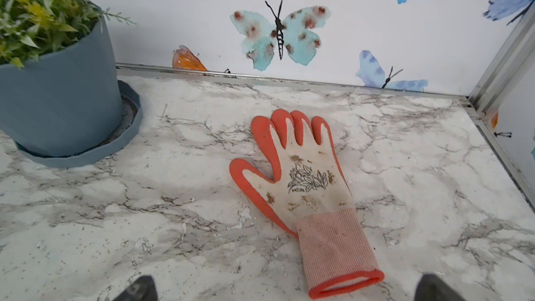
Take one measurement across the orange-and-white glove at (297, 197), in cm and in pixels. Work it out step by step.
Physical size ≈ 19.6 cm
Opposite edges: (268, 118), (333, 294)
Apparent size = √((333 − 268)² + (294 − 118)²) = 188 px
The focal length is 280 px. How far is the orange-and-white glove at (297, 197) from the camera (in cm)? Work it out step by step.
Depth = focal length × physical size / apparent size = 280 × 19.6 / 188 = 29.2 cm
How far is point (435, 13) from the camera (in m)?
0.41
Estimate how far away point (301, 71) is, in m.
0.48
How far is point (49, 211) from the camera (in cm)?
27.4
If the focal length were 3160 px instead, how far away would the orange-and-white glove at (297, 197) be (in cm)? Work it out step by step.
Depth = focal length × physical size / apparent size = 3160 × 19.6 / 188 = 329.4 cm
